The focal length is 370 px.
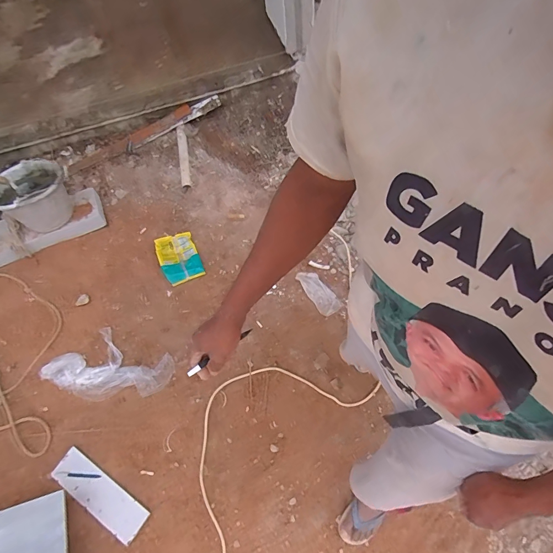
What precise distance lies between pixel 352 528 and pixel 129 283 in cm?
122.2

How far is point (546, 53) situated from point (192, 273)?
154.2 cm

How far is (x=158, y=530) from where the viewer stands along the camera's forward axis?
116.4cm

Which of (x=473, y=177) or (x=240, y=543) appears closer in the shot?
(x=473, y=177)

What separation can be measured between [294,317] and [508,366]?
126.3 centimetres

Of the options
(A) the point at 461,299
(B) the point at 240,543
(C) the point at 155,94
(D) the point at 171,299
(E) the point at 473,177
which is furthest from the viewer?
(C) the point at 155,94

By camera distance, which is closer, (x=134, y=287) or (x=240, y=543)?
(x=240, y=543)

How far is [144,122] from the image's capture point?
2.00 metres

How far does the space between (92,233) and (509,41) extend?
6.056 feet

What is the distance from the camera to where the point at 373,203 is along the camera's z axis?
267mm

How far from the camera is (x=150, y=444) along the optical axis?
4.200 ft

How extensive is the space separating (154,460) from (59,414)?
0.41 meters

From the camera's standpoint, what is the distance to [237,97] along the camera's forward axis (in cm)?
209.5

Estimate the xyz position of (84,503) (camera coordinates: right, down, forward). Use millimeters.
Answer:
(-622, 734, 1208)

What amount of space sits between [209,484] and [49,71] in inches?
92.89

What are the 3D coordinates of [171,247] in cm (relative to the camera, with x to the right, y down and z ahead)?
(-46.4, -12.8, 164.9)

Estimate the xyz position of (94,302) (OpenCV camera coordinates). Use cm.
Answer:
(-77.1, 11.1, 158.5)

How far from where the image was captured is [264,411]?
1308 millimetres

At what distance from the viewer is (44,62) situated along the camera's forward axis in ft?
7.05

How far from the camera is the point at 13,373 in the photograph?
4.714ft

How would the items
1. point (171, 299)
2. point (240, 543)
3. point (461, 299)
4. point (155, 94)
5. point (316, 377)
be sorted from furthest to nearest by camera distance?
point (155, 94) → point (171, 299) → point (316, 377) → point (240, 543) → point (461, 299)

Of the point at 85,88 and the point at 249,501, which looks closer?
the point at 249,501

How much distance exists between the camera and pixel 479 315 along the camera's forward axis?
0.24 m
